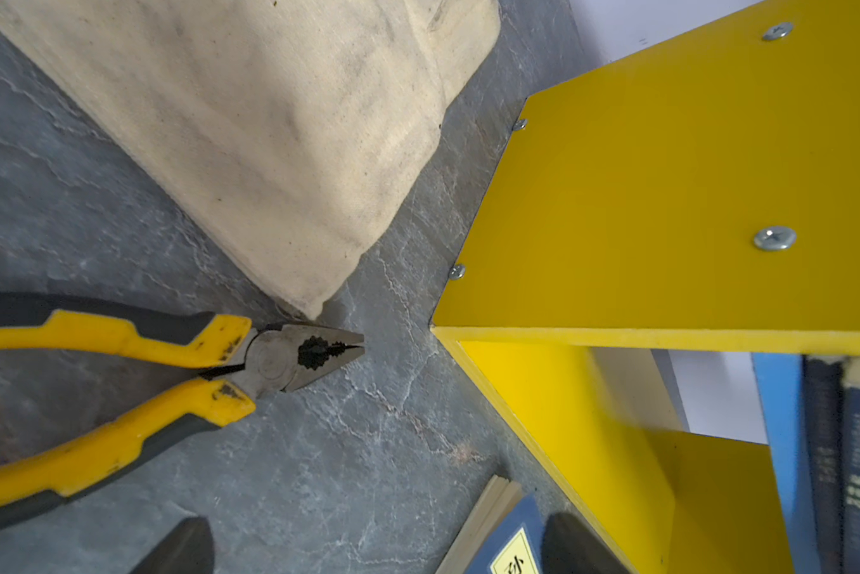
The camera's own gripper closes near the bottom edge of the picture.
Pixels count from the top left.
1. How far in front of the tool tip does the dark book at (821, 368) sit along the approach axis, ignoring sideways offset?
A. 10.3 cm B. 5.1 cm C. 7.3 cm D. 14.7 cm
B. 5.1 cm
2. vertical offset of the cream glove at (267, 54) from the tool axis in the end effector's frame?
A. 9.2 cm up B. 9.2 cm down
A. 9.2 cm up
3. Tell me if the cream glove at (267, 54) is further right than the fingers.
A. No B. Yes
A. No
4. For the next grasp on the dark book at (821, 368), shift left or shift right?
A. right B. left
A. right
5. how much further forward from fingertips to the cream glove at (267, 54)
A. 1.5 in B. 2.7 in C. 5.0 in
C. 5.0 in
